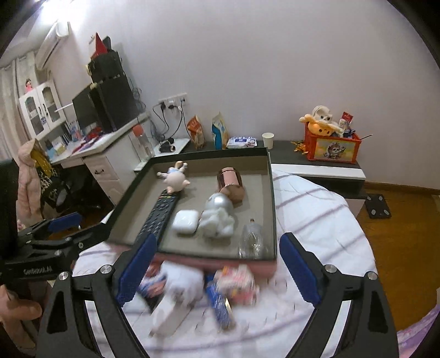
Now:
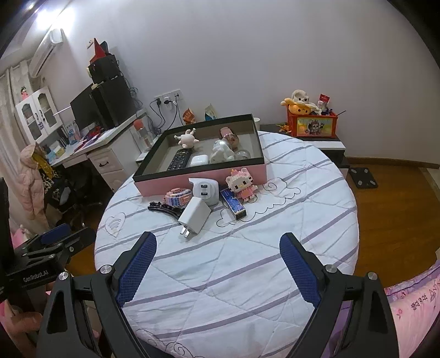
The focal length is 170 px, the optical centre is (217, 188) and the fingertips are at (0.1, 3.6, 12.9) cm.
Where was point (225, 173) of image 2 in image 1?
[215, 265]
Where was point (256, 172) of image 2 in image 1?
[261, 271]
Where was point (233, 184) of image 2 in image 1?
[223, 288]
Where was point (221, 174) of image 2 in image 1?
[210, 264]
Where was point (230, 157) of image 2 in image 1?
[228, 228]
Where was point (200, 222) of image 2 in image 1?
[174, 326]
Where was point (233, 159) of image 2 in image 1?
[232, 231]
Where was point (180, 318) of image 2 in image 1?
out of view
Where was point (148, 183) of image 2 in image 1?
[117, 247]
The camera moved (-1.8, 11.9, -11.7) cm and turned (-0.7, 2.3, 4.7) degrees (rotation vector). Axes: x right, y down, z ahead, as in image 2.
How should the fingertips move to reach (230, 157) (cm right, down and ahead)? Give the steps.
In image 1: (228, 228)
Lens distortion: small
With the camera's turn undone = (228, 228) rotated by (0.7, -2.3, -4.7) degrees = (224, 225)
Parallax in y = 225 - 157 = 68 px
Pixels from centre = 225 - 188 = 37 px
Depth = (focal length * move down - pixels from centre * move ahead) / parallax = (170 * 11.9 - 37 * (-11.7)) / 68 = (2023 - (-432.9)) / 68 = 2455.9 / 68 = 36.1 cm
Right of the camera ~ 3.0 cm
Down from the camera ~ -6.7 cm
Offset = (right, down, depth) - fingertips = (3.0, -6.7, 36.1) - (0.1, 3.6, 12.9) = (2.9, -10.3, 23.2) cm
Between the fingers? no
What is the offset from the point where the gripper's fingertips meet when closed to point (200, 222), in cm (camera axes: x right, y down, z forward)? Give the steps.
In image 1: (174, 326)
Lens distortion: too large to triangulate
Depth ~ 27.3 cm
Right of the camera = (x - centre x) * depth / focal length = (200 - 217) * 27.3 / 170 = -2.7 cm
Down from the camera = (y - centre y) * depth / focal length = (222 - 188) * 27.3 / 170 = 5.5 cm
Offset = (right, down, depth) - fingertips = (-2.7, 5.5, 27.3) - (0.1, 3.6, 12.9) = (-2.8, 1.9, 14.4) cm
Between the fingers? no
